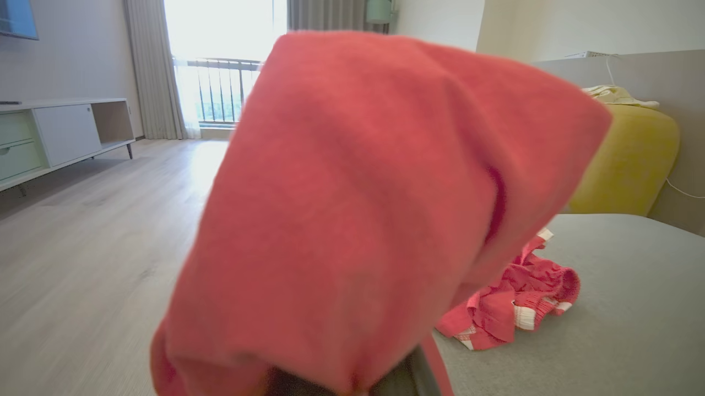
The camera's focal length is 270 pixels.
Q1. How far does the spot at column 117, row 23 lie from the point of view of this shot? Tell me briefly.
A1. About 2.45 m.

Q2. How far does the spot at column 91, row 32 lie from the point of view of this shot? Tell me briefly.
A2. About 2.10 m.

Q3. How far does the spot at column 129, row 88 lie from the point of view of this shot? Tell me briefly.
A3. About 2.64 m.

Q4. How far does the spot at column 212, row 77 lie from the point of view of this shot? Tell me briefly.
A4. About 3.17 m.

Q5. How far does the spot at column 574, row 71 lie from the point of view of this shot? Tell me briefly.
A5. About 1.13 m.

